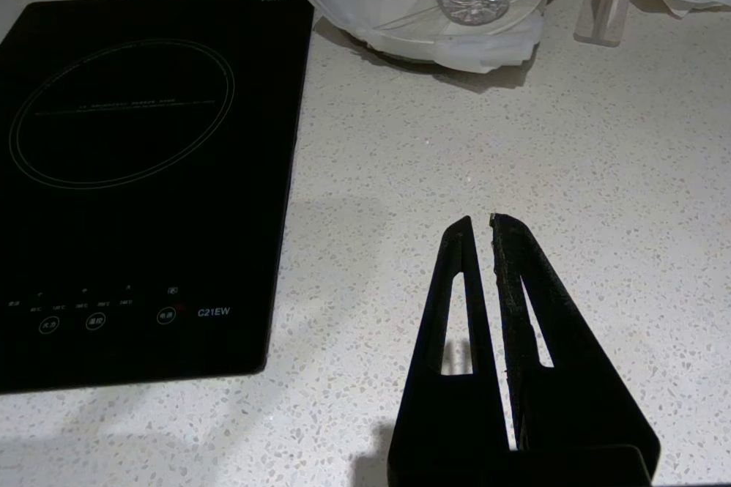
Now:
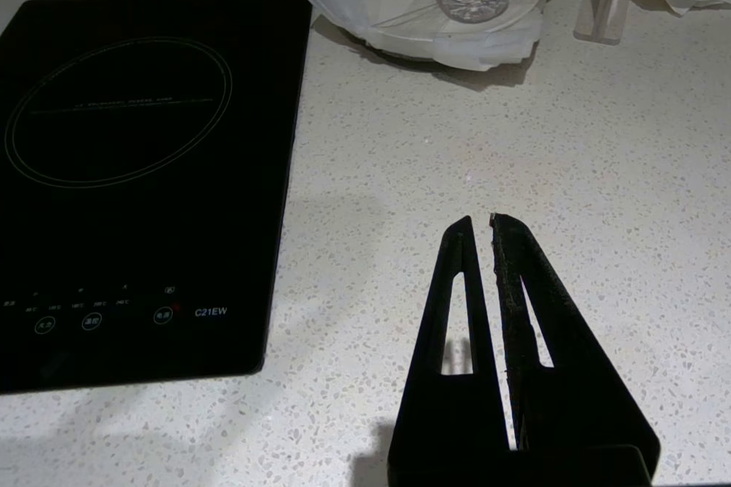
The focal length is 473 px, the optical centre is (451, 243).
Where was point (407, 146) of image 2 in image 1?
[408, 148]
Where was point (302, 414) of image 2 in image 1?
[305, 414]
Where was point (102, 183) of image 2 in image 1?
[105, 184]
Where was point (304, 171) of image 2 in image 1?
[306, 173]
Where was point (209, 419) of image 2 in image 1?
[212, 418]
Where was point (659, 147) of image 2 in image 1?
[659, 149]
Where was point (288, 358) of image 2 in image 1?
[291, 358]
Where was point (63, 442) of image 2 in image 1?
[67, 441]
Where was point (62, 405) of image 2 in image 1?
[66, 404]
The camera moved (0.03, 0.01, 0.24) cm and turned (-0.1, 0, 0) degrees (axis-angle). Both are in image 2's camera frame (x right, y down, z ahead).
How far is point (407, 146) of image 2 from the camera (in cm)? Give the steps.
Same point in image 1: (408, 148)
Lens distortion: small
With the camera's turn undone = (408, 148) rotated by (0.1, 0, 0) degrees = (408, 147)
Disparity in x = 408 - 407 = 1 px, too small to triangulate
Estimated depth: about 38.1 cm
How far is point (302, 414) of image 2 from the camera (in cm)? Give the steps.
Same point in image 1: (305, 414)
Lens distortion: small
With the camera's turn undone = (305, 414) rotated by (0.1, 0, 0) degrees = (305, 413)
Disparity in x = 305 - 302 = 3 px, too small to triangulate
Estimated depth: about 27.4 cm
